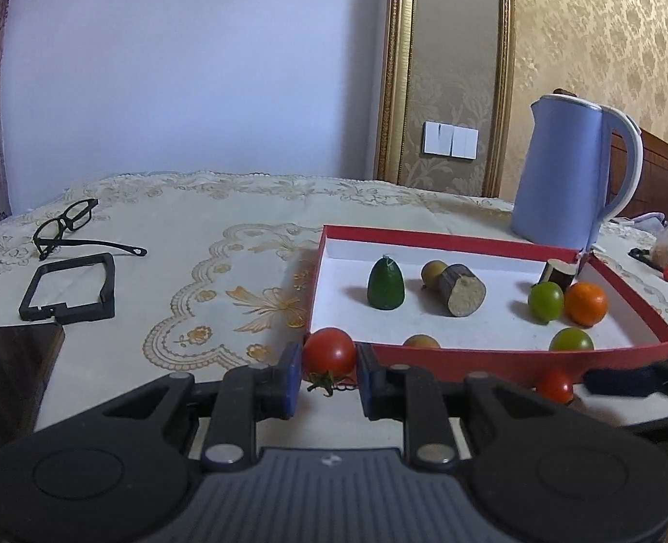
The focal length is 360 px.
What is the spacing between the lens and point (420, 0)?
2.493 feet

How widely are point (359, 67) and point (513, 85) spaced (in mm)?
505

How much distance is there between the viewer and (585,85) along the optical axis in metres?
0.96

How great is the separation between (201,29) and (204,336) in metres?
0.93

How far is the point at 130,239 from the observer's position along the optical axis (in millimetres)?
376

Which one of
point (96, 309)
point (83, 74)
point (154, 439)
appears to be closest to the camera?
point (154, 439)

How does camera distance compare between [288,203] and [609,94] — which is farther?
[609,94]

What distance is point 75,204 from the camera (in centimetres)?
38.2

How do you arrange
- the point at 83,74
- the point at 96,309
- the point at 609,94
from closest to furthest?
the point at 96,309, the point at 83,74, the point at 609,94

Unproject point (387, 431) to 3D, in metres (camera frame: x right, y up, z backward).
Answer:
(0.028, -0.084, -0.175)

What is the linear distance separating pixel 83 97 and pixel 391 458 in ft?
3.81

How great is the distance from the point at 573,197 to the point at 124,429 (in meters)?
0.55

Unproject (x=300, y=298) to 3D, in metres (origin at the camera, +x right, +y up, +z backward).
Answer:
(-0.027, -0.022, -0.291)

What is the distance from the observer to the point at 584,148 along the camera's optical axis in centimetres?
40.0

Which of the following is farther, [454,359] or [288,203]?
[288,203]

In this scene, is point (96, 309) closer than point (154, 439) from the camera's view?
No

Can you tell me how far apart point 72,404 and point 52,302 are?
0.444ft

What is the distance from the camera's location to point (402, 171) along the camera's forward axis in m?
0.96

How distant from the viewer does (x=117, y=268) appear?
0.31 metres

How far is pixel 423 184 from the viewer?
0.98m

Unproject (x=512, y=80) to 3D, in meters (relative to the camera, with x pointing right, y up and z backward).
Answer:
(0.537, 0.571, -0.875)

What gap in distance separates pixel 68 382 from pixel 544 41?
4.633ft

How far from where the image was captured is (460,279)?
26.8 cm
